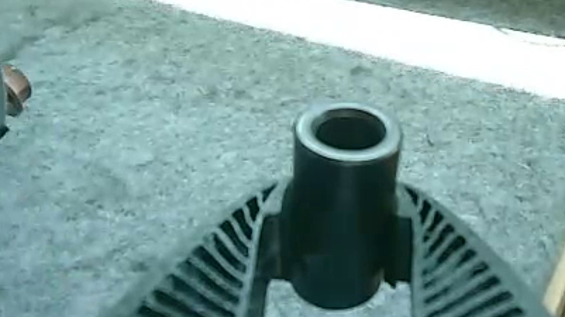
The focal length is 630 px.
**Question:** Estimate the camera's range to the black sleeve at column 343, row 202. I need it in cm.
**Answer:** 11.0 cm

**Question:** longest dimension the black sleeve at column 343, row 202
I need it in cm.
**Answer:** 4.0 cm

**Question:** Please work out how wide the black sleeve at column 343, row 202 is. I need it in cm.
**Answer:** 1.9 cm

